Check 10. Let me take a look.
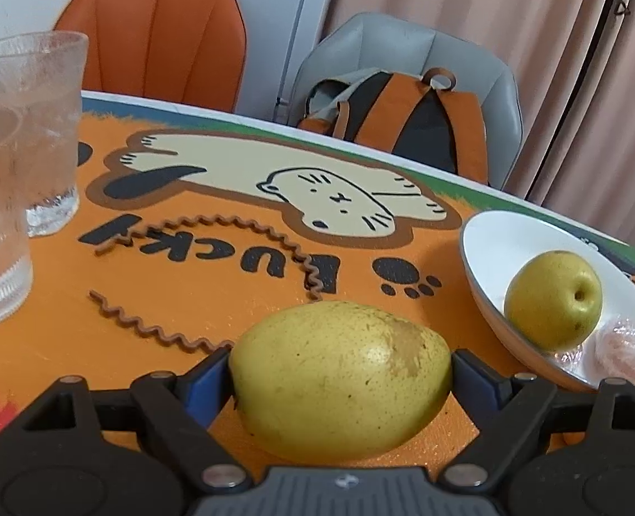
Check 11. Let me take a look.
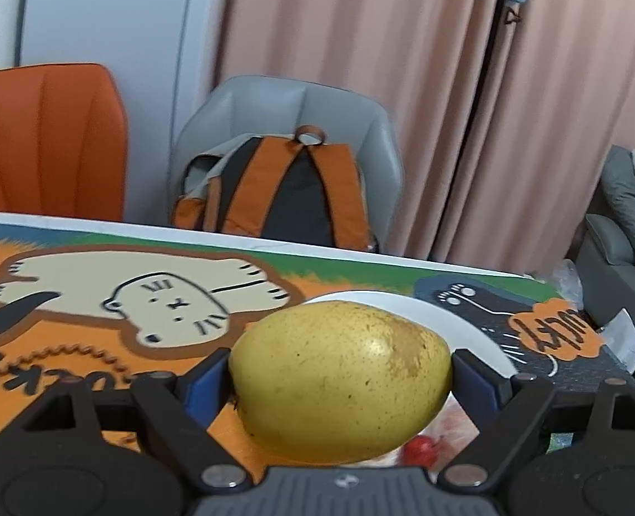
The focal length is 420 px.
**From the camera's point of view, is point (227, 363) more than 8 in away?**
no

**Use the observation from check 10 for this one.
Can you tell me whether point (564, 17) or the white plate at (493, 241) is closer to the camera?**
white plate at (493, 241)

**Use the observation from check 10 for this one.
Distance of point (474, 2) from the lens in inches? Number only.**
47.1

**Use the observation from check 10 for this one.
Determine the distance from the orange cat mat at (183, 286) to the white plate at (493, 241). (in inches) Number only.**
9.6

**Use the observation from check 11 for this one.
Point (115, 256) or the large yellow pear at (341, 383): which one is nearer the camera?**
large yellow pear at (341, 383)

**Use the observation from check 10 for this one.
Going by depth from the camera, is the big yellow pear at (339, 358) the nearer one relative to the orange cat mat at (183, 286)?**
yes

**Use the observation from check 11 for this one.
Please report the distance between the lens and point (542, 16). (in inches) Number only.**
50.6

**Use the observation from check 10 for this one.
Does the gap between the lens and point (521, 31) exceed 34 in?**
yes

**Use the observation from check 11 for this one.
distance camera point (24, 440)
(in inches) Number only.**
2.4

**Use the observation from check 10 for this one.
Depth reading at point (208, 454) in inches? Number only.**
2.6

